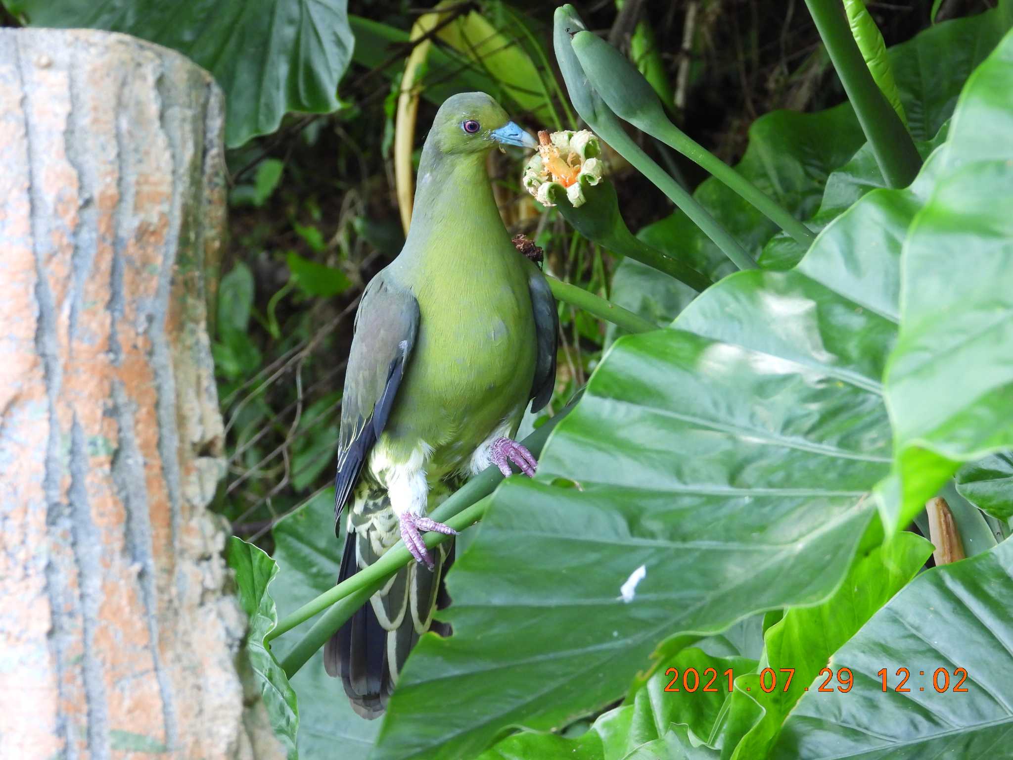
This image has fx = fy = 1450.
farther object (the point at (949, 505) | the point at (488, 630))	the point at (949, 505)
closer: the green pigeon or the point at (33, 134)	the point at (33, 134)
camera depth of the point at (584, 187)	63.9 centimeters
